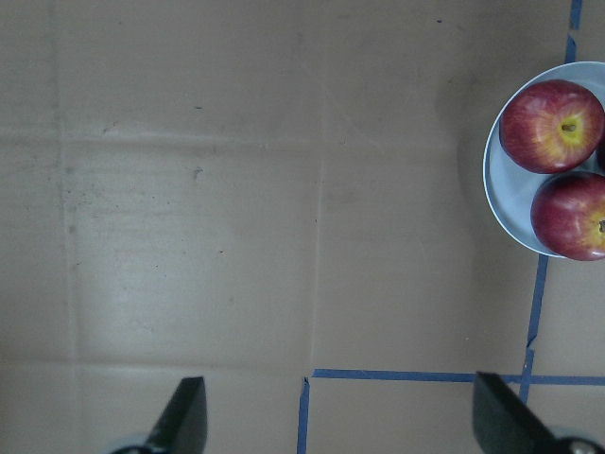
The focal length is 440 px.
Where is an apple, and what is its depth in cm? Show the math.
Position in the image: (553, 122)
Edges: (519, 93), (585, 159)
Size in pixels = sqrt((585 - 519)^2 + (159 - 93)^2) = 93 px
Physical size ≈ 7.8 cm
Depth = focal length * physical size / size in pixels = 440 * 7.8 / 93 = 36.9 cm
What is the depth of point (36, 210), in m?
0.43
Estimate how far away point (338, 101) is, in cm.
42.1
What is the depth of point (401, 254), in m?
0.45
